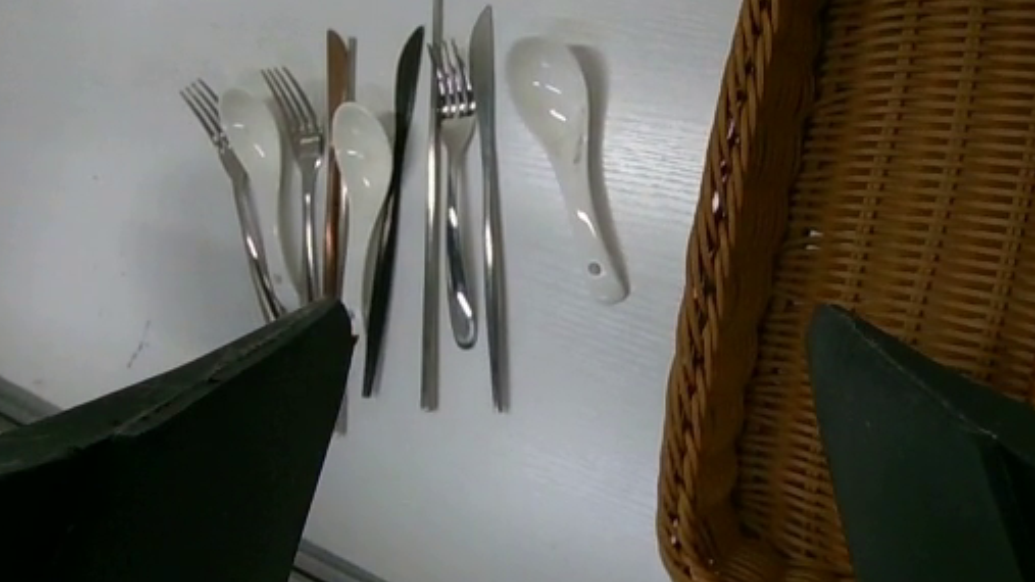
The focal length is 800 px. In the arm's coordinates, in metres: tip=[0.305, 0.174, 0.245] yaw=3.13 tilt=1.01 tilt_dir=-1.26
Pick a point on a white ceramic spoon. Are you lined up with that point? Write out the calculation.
White ceramic spoon: at (250, 125)
Where the gripper would land, going straight down: (830, 288)
Offset right in the picture ≈ -0.358 m
Offset up in the picture ≈ 0.097 m
Picture right, in the arm's axes = (cos(yaw), sin(yaw)) = (cos(3.13), sin(3.13)) = (-1.000, 0.012)
Picture up, in the arm's axes = (-sin(yaw), cos(yaw)) = (-0.012, -1.000)
Move = offset right × picture right + offset up × picture up = -0.358 × (-1.000, 0.012) + 0.097 × (-0.012, -1.000) = (0.357, -0.101) m
Goal = tip + move = (0.305, 0.174) + (0.357, -0.101) = (0.662, 0.073) m
Distance to move = √(0.357² + (-0.101)²) = 0.371 m
Lined up (within 0.02 m)? 0.371 ≥ 0.02, so no
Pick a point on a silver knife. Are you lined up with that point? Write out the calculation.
Silver knife: at (480, 39)
Where the gripper would land, going straight down: (830, 288)
Offset right in the picture ≈ -0.182 m
Offset up in the picture ≈ 0.130 m
Picture right, in the arm's axes = (cos(yaw), sin(yaw)) = (cos(3.13), sin(3.13)) = (-1.000, 0.012)
Picture up, in the arm's axes = (-sin(yaw), cos(yaw)) = (-0.012, -1.000)
Move = offset right × picture right + offset up × picture up = -0.182 × (-1.000, 0.012) + 0.130 × (-0.012, -1.000) = (0.180, -0.132) m
Goal = tip + move = (0.305, 0.174) + (0.180, -0.132) = (0.485, 0.042) m
Distance to move = √(0.180² + (-0.132)²) = 0.223 m
Lined up (within 0.02 m)? 0.223 ≥ 0.02, so no
